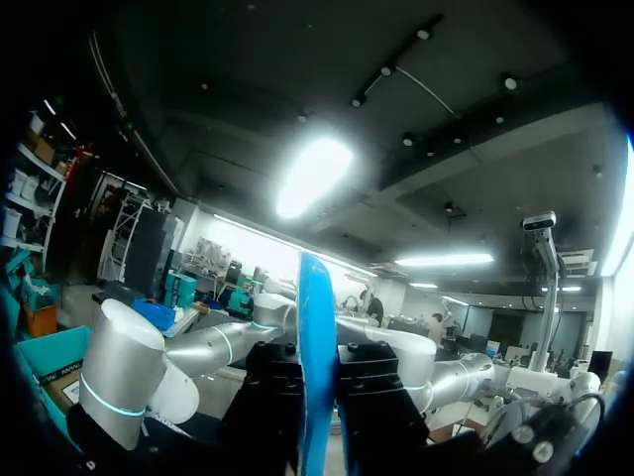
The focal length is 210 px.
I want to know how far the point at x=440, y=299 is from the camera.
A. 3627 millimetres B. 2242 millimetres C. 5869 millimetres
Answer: C. 5869 millimetres
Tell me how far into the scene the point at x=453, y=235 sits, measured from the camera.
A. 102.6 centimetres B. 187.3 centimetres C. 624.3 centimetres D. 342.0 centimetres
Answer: D. 342.0 centimetres
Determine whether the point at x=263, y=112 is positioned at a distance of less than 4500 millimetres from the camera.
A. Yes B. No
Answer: A. Yes
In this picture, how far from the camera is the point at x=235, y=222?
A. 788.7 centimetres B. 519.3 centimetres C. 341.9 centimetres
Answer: B. 519.3 centimetres
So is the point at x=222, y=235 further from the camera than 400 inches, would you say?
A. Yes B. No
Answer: B. No
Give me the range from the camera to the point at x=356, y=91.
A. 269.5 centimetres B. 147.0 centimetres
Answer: B. 147.0 centimetres
